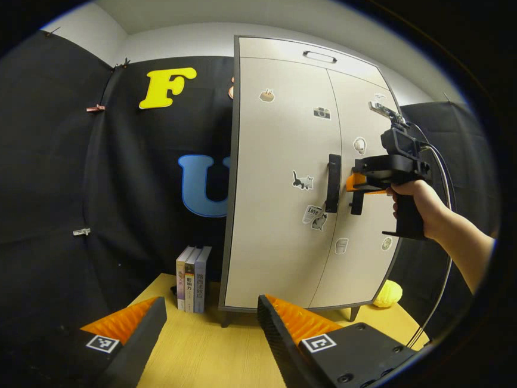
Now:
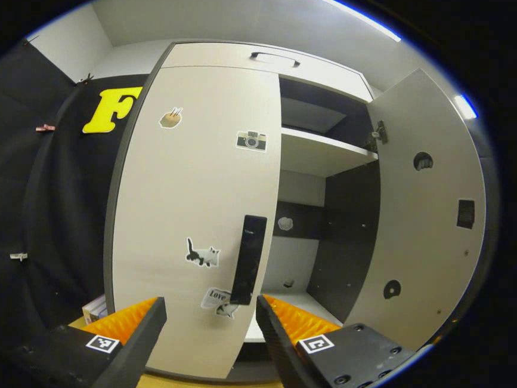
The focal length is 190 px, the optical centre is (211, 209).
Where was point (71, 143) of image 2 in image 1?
[126, 120]
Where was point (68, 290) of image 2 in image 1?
[137, 260]
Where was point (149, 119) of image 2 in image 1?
[251, 95]
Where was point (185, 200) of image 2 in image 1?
[290, 149]
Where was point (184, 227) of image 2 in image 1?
[291, 166]
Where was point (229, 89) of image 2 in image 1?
[299, 78]
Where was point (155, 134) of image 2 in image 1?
[259, 106]
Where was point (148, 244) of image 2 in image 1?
[268, 179]
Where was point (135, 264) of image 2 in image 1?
[257, 195]
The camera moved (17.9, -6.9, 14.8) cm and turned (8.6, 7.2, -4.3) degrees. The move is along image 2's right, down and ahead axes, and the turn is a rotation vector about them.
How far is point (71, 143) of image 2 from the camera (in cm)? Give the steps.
Same point in image 1: (126, 120)
Lens distortion: too large to triangulate
Estimated depth ≈ 68.6 cm
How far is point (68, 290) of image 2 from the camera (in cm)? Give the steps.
Same point in image 1: (137, 260)
Lens distortion: too large to triangulate
Estimated depth ≈ 69.2 cm
